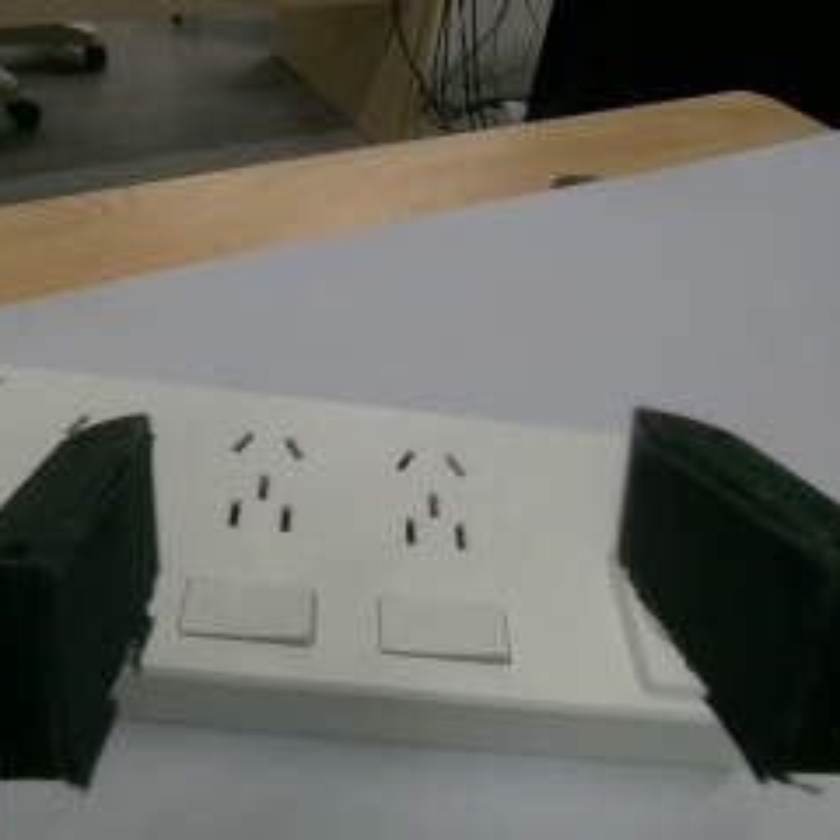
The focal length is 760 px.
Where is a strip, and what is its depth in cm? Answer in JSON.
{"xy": [306, 579], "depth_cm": 17.7}
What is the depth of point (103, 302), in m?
0.275
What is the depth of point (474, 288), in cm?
30.7
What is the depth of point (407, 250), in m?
0.319
